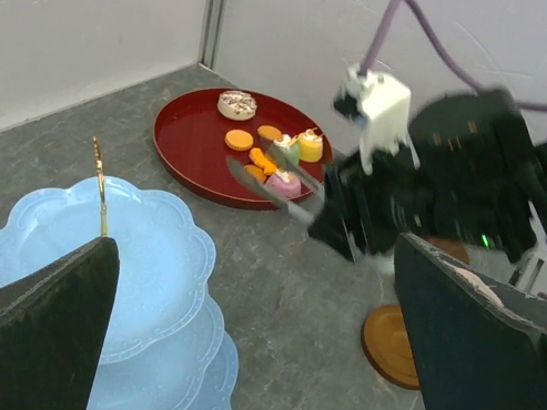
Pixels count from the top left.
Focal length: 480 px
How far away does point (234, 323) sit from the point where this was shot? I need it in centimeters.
56.9 cm
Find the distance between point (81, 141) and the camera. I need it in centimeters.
73.3 cm
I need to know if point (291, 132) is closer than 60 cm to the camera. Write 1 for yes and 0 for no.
0
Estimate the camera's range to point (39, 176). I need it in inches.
26.0 in
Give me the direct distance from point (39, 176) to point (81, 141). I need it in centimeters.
9.9 cm
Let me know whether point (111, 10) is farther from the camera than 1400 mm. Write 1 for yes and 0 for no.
0
